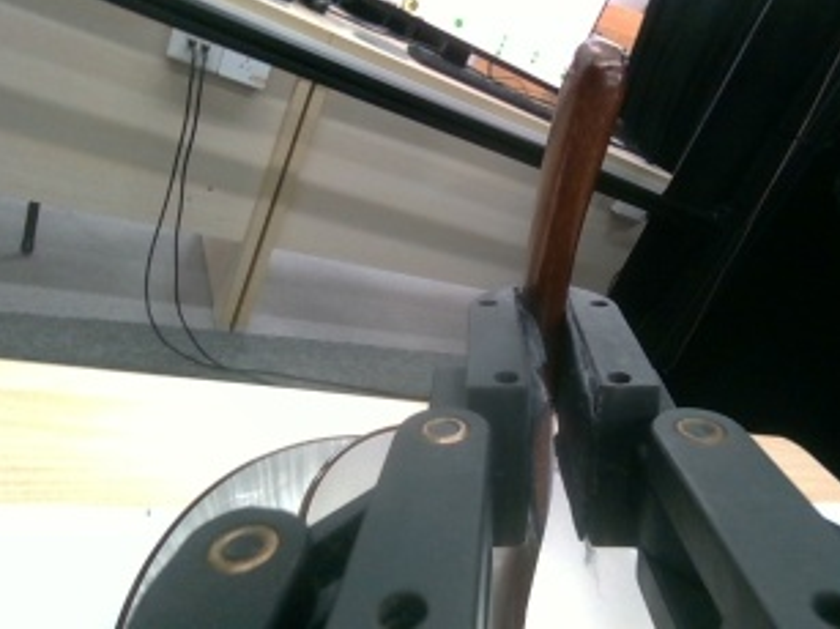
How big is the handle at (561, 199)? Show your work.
Physical size ≈ 4.1 cm
Edges: (530, 310), (606, 41)
Apparent size = √((606 - 530)² + (310 - 41)²) = 280 px
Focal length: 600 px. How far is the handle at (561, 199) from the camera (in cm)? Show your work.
Depth = focal length × physical size / apparent size = 600 × 4.1 / 280 = 8.8 cm
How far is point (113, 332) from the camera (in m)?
1.229
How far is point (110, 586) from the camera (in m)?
0.184
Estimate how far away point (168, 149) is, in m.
1.127
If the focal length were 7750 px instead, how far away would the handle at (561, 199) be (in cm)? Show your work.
Depth = focal length × physical size / apparent size = 7750 × 4.1 / 280 = 113.5 cm
